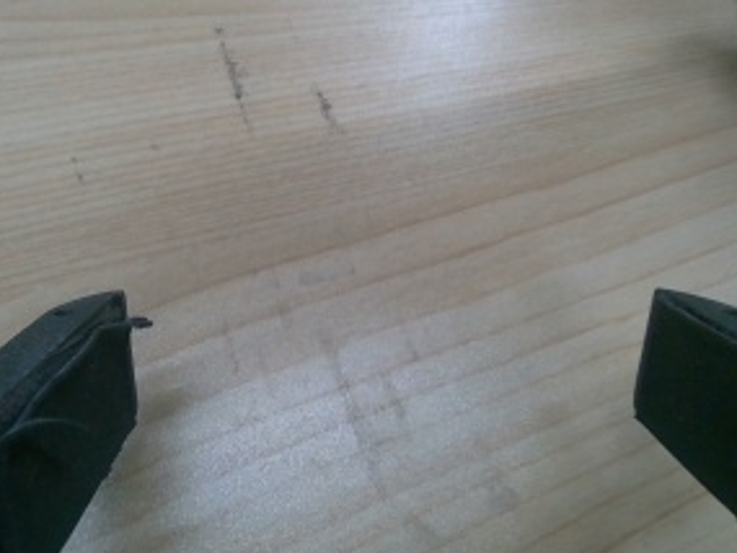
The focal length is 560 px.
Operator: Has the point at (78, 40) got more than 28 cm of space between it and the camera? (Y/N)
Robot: N
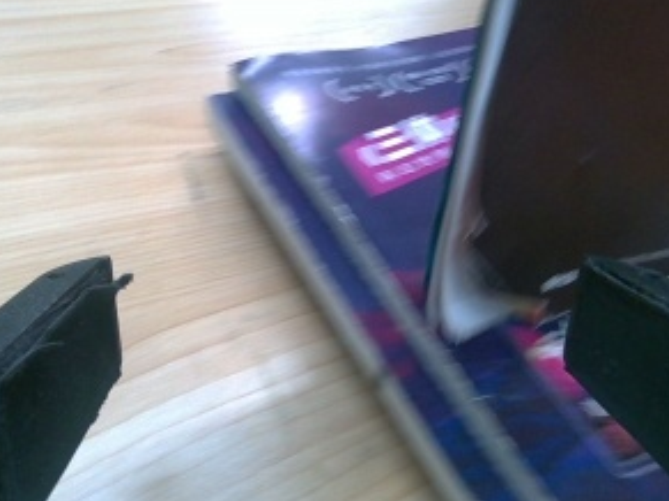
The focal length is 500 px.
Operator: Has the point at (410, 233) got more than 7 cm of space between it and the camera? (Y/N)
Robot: Y
